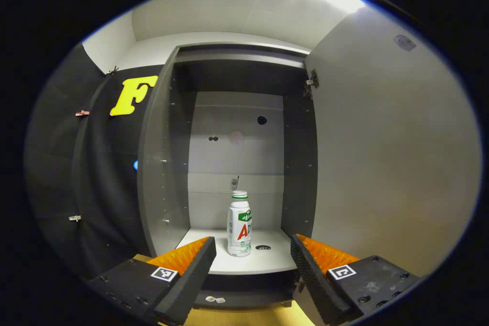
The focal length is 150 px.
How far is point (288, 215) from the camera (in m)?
0.493
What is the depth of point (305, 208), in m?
0.371
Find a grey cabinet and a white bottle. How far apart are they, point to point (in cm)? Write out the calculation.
Grey cabinet: pixel (163, 158), depth ~ 32.8 cm
White bottle: pixel (238, 224), depth ~ 35.5 cm
Gap in the image plane ~ 25.7 cm
Depth gap = 35.5 - 32.8 = 2.7 cm
Distance = sqrt(gap in the image plane**2 + depth gap**2) = sqrt(25.7**2 + 2.7**2) = 25.8 cm
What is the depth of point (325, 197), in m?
0.274
